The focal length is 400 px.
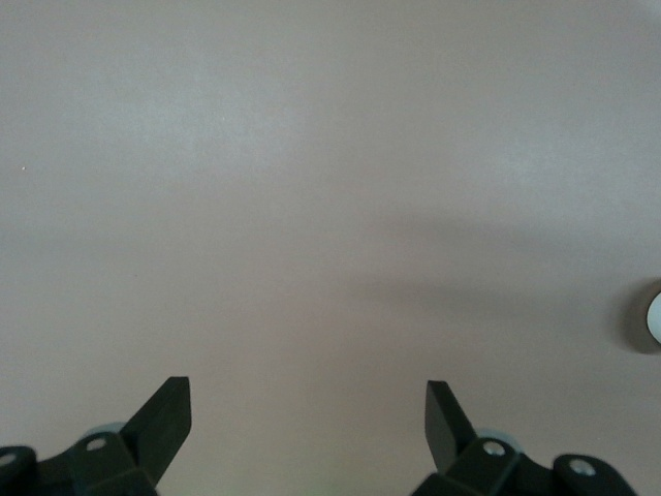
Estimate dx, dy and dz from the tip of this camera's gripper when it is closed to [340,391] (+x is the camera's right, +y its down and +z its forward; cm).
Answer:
(2.0, 15.0, 44.9)

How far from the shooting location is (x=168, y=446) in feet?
0.437

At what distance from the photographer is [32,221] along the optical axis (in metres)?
0.564

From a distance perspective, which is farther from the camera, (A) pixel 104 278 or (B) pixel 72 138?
(A) pixel 104 278

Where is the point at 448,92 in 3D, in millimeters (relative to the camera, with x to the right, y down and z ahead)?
(155, -215, 537)

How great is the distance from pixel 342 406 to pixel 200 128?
0.457 meters

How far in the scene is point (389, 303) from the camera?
58.9 centimetres

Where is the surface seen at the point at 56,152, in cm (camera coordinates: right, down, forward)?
(-38.3, -13.8, 54.7)

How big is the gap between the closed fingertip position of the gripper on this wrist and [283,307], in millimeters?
430

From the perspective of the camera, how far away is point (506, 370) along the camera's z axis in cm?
60.8

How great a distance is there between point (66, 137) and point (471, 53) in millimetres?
560

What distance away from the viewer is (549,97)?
1.766 ft

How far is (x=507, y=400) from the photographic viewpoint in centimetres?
61.6

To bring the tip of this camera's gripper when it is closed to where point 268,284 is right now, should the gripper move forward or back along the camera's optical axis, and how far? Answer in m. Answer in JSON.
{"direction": "forward", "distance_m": 0.418}

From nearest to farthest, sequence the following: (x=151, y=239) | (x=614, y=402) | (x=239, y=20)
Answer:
(x=239, y=20)
(x=151, y=239)
(x=614, y=402)

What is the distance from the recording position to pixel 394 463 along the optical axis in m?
0.635

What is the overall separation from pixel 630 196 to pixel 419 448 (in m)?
0.488

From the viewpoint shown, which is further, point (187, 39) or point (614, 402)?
point (614, 402)

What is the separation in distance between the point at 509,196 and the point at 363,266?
22.9 cm

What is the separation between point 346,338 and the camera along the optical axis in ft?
1.962

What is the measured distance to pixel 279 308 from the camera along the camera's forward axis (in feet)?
1.933

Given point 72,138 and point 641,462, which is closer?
point 72,138

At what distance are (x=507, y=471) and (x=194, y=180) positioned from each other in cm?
53.9

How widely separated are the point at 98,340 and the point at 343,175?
440mm

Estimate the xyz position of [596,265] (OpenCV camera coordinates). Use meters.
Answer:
(0.384, 0.018, 0.580)

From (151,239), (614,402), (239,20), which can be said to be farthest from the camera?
(614,402)

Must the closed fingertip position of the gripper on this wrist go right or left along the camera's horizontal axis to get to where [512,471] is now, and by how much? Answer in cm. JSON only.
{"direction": "right", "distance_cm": 5.4}
